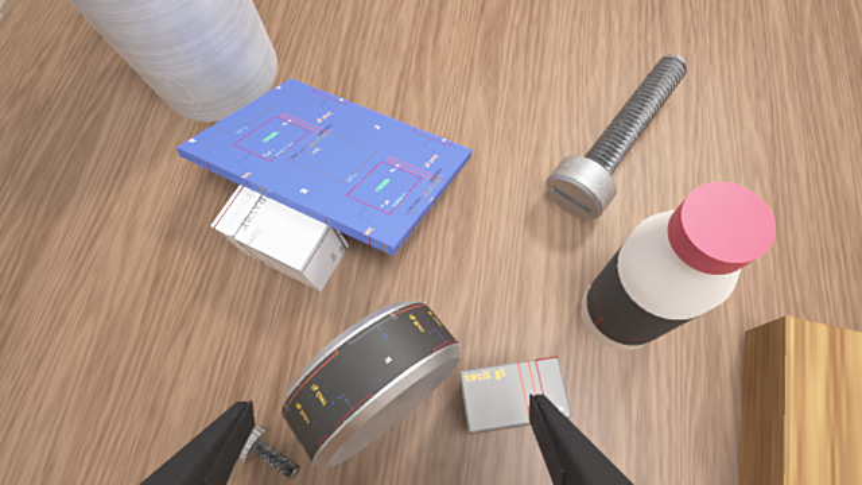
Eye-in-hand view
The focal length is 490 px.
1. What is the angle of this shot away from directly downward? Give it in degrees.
22
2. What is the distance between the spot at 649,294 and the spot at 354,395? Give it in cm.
12.4
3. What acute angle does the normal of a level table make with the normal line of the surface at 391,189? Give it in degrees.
25
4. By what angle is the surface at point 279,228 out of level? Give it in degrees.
0
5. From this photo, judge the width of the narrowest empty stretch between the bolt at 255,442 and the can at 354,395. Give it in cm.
2.4
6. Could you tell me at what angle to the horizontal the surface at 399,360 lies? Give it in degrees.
21
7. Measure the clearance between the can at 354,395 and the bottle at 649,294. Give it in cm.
7.3
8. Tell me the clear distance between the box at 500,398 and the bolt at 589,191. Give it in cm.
9.4
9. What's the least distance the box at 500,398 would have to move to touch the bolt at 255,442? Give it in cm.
8.9
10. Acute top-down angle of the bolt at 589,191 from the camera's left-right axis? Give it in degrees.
52
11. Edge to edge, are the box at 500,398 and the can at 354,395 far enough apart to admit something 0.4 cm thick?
Yep
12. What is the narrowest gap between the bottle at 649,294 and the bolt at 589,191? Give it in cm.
3.2
